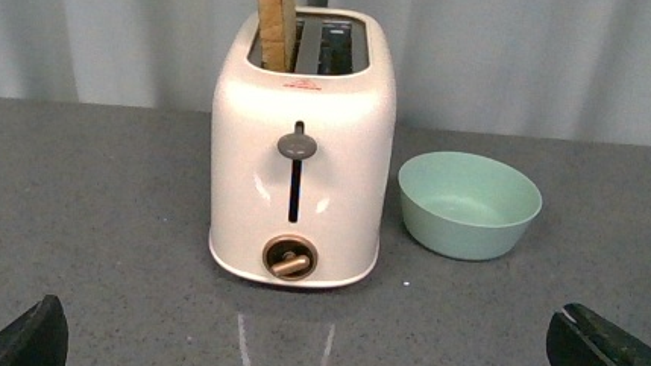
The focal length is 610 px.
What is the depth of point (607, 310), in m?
0.454
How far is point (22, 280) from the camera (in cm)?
47.2
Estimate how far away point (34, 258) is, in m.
0.494
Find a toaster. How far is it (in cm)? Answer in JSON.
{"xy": [301, 138], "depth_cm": 37.0}
